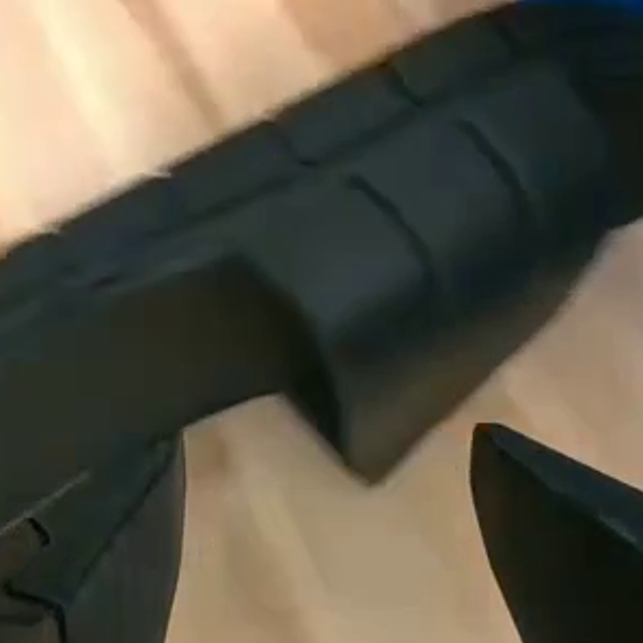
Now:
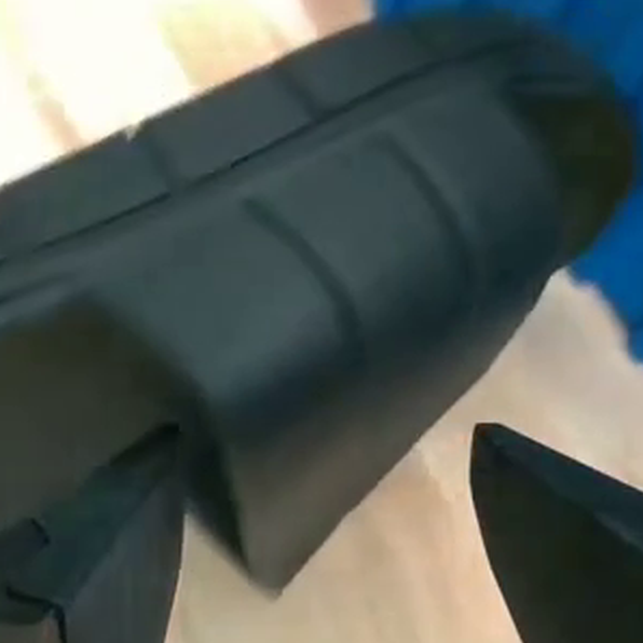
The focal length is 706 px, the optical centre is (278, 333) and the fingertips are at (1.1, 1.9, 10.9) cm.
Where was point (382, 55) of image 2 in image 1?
[471, 53]
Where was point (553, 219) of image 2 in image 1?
[611, 186]
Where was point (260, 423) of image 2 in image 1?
[358, 351]
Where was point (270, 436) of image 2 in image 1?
[368, 360]
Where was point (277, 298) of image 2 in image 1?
[372, 253]
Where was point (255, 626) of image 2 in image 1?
[350, 511]
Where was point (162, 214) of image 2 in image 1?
[285, 189]
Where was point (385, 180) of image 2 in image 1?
[462, 158]
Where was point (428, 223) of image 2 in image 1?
[498, 193]
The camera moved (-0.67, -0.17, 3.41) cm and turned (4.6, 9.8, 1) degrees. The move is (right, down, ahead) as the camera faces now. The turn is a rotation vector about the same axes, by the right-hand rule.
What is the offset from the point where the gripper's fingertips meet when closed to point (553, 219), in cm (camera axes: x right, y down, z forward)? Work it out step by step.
In image 1: (611, 186)
Lens distortion: small
With the camera's turn undone = (611, 186) rotated by (-4.6, -9.8, -1) degrees = (468, 247)
Disparity in x = 468 − 553 = -85 px
Pixels from centre = 468 − 278 = 190 px
Depth = (focal length × move right − pixels from centre × move ahead) / disparity = (706 × (-0.67) − 190 × 3.41) / (-85) = (-473.02 − 647.9) / (-85) = -1120.92 / (-85) = 13.2 cm
Right of the camera = (x − centre x) × depth / focal length = (553 − 278) × 13.2 / 706 = 5.1 cm
Down from the camera = (y − centre y) × depth / focal length = (219 − 333) × 13.2 / 706 = -2.1 cm
From the fingertips = (right, down, depth) − fingertips = (5.1, -2.1, 13.2) − (1.1, 1.9, 10.9) = (4.0, -4.0, 2.3) cm
Would the fingertips close on that exact spot? no
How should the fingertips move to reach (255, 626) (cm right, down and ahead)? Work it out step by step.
In image 1: (350, 511)
Lens distortion: small
With the camera's turn undone = (350, 511) rotated by (-4.6, -9.8, -1) degrees = (233, 572)
Disparity in y = 572 − 626 = -54 px
Pixels from centre = 572 − 333 = 239 px
Depth = (focal length × move down − pixels from centre × move ahead) / disparity = (706 × (-0.17) − 239 × 3.41) / (-54) = (-120.02 − 814.99) / (-54) = -935.01 / (-54) = 17.3 cm
Right of the camera = (x − centre x) × depth / focal length = (255 − 278) × 17.3 / 706 = -0.6 cm
Down from the camera = (y − centre y) × depth / focal length = (626 − 333) × 17.3 / 706 = 7.2 cm
From the fingertips = (right, down, depth) − fingertips = (-0.6, 7.2, 17.3) − (1.1, 1.9, 10.9) = (-1.7, 5.3, 6.4) cm
Would the fingertips close on that exact spot? no
